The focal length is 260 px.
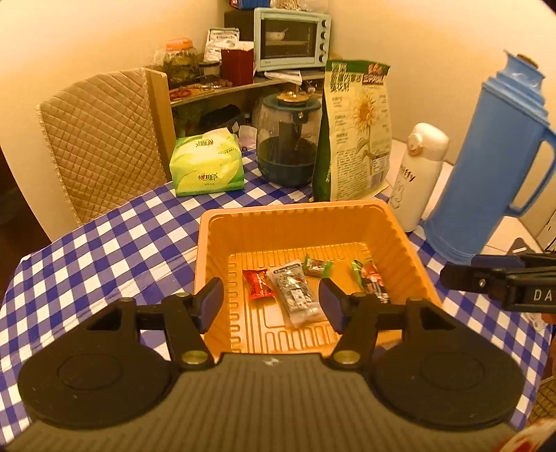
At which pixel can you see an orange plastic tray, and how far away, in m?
[295,209], 0.354 m

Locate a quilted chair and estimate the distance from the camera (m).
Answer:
[101, 139], 0.758 m

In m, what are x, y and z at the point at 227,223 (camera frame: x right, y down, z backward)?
(-0.060, 0.005, -0.351)

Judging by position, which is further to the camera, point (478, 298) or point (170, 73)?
point (170, 73)

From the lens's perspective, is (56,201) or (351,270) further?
(56,201)

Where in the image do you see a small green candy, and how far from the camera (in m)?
(316, 266), 0.343 m

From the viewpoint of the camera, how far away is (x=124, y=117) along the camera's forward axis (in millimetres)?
775

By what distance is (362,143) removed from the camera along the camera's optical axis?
0.42 metres

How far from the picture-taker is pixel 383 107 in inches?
16.82

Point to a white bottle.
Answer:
(420, 174)

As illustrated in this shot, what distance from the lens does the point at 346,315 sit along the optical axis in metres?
0.09

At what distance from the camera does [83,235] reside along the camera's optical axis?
38.6 cm

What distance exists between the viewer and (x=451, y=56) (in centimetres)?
66.0

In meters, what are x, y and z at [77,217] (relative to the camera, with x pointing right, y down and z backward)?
(-0.766, -0.011, -0.812)

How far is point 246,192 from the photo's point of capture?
483 millimetres

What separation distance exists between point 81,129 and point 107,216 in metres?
0.54

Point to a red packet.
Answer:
(257, 284)

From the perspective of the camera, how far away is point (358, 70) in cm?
35.7

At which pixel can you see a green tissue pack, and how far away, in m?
(207,163), 0.433 m

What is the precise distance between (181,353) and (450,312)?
38.6 cm

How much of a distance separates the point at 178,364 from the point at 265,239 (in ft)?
1.03

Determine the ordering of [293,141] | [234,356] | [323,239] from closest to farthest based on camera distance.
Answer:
[234,356] < [323,239] < [293,141]

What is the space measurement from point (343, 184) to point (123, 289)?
14.98 inches
